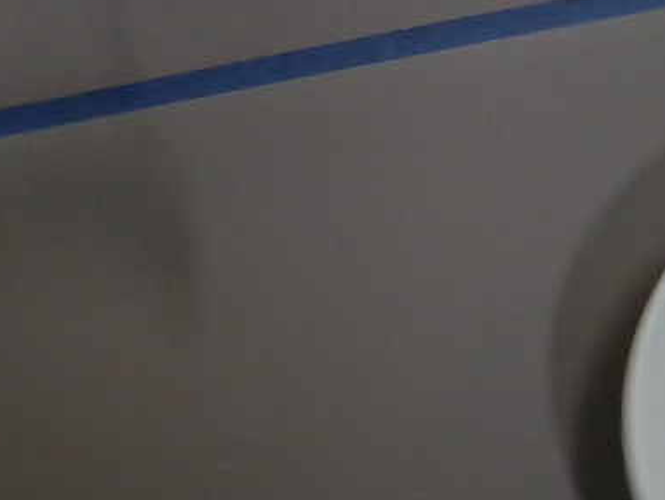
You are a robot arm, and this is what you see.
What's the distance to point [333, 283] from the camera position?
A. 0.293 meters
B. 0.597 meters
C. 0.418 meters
A

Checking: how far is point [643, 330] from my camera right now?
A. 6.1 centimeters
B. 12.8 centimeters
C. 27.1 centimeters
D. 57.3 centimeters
C

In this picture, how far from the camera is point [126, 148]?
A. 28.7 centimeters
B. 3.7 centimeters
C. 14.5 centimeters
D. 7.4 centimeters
A

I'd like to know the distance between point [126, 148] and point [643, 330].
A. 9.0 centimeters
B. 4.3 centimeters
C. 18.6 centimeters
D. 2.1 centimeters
C

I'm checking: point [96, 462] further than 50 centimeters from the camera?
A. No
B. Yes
A

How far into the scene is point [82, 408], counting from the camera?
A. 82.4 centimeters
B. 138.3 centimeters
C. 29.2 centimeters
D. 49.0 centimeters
C

